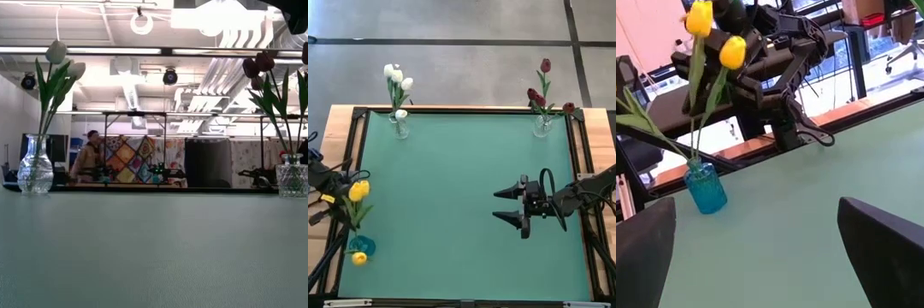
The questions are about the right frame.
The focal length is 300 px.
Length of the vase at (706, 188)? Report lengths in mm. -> Around 107 mm, longest side.
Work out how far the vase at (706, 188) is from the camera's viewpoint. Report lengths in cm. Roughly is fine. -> It's 56 cm away.
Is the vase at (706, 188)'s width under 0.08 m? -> yes
